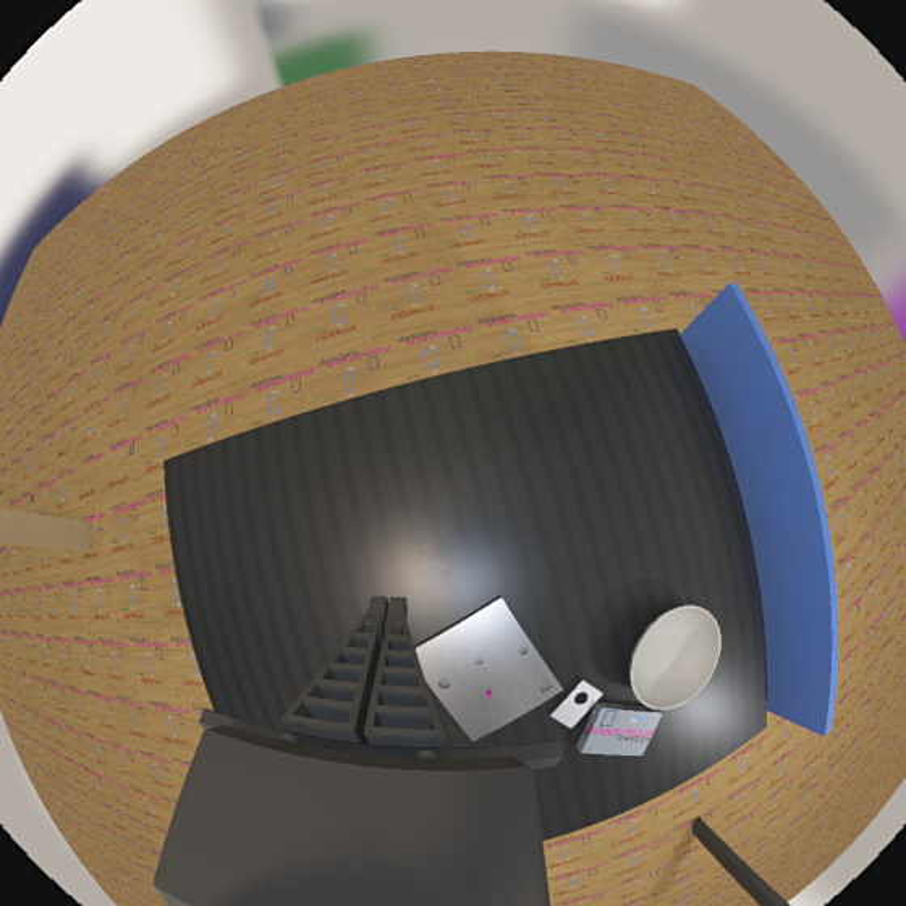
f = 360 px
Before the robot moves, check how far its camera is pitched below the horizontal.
about 77 deg
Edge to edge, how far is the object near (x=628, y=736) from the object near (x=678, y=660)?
about 2.1 centimeters
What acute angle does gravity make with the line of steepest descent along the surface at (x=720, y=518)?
about 90 deg
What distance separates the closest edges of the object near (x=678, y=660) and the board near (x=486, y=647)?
about 8.8 centimeters
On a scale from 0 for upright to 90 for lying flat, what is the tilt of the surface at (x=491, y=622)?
about 90 deg
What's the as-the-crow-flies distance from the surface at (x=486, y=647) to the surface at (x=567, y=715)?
about 16.2 centimeters
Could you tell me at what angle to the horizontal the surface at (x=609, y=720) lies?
about 0 deg
